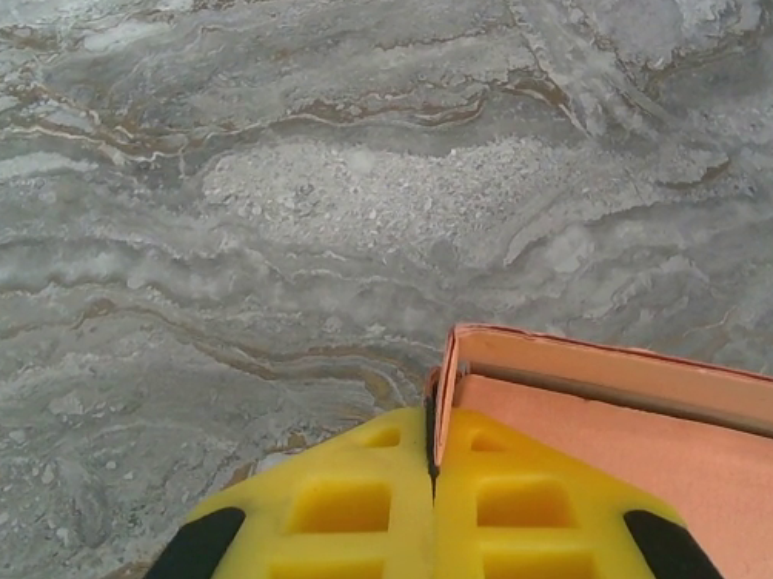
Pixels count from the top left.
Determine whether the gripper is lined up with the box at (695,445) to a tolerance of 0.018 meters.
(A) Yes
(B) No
(B) No
